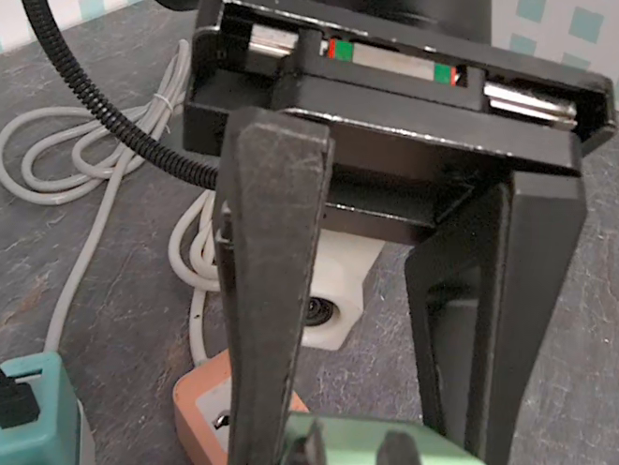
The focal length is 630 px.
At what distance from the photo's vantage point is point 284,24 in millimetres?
136

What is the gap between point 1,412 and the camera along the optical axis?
0.253 metres

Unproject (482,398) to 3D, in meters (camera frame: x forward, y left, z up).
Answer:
(0.135, -0.037, -0.031)

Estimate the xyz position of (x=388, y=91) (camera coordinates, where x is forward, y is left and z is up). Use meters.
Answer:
(0.133, -0.017, 0.029)

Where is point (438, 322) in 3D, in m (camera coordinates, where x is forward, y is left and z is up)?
(0.174, -0.036, -0.021)

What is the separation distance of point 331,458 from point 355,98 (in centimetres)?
6.6

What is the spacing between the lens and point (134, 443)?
0.338m

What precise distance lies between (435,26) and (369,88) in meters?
0.028

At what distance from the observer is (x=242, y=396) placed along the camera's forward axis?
125 mm

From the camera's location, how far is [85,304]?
0.400 meters

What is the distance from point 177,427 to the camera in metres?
0.337

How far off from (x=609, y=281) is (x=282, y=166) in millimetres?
357

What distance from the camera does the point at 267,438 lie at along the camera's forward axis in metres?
0.125

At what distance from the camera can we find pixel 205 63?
14.5cm

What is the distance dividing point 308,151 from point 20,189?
0.388 m

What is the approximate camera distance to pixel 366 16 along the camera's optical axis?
0.136 metres

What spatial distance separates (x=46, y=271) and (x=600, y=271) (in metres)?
0.363
